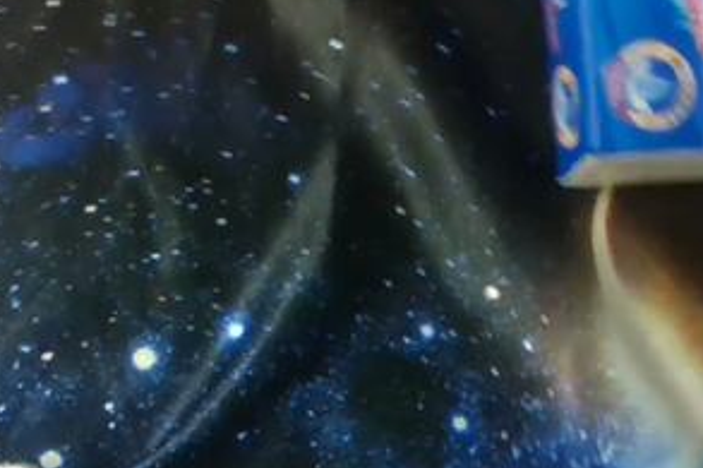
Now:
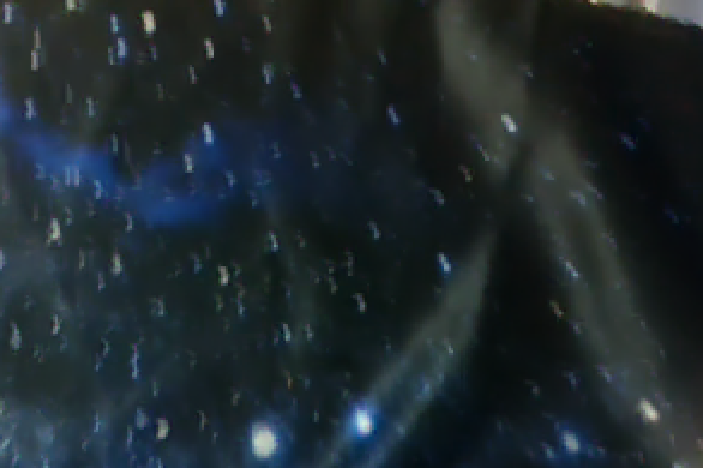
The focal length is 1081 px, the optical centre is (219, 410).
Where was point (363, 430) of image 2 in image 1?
[235, 336]
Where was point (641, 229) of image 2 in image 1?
[466, 126]
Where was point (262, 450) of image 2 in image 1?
[143, 363]
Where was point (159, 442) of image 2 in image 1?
[45, 366]
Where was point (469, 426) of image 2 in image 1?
[330, 321]
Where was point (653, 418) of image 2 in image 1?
[495, 297]
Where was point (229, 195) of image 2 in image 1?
[86, 131]
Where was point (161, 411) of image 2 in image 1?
[44, 337]
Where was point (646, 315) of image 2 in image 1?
[479, 204]
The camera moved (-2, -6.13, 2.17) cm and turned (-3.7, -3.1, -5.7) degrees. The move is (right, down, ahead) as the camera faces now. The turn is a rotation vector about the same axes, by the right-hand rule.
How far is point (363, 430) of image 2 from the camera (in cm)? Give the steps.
Same point in image 1: (235, 336)
Lens distortion: small
Without the rotation = (235, 336) rotated by (3.7, 3.1, 5.7) degrees = (305, 270)
Parallax in y = 270 - 430 = -160 px
Pixels from centre = 270 - 410 = -140 px
Depth = (focal length · move down - pixels from centre · move ahead) / parallax = (1081 · (-6.13) - (-140) · 2.17) / (-160) = (-6626.53 - (-303.8)) / (-160) = -6322.73 / (-160) = 39.5 cm
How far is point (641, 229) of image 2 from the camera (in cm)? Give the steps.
Same point in image 1: (466, 126)
Lens distortion: small
Without the rotation = (466, 126) rotated by (3.7, 3.1, 5.7) degrees = (565, 75)
Parallax in y = 75 - 229 = -154 px
Pixels from centre = 75 - 410 = -335 px
Depth = (focal length · move down - pixels from centre · move ahead) / parallax = (1081 · (-6.13) - (-335) · 2.17) / (-154) = (-6626.53 - (-726.95)) / (-154) = -5899.58 / (-154) = 38.3 cm
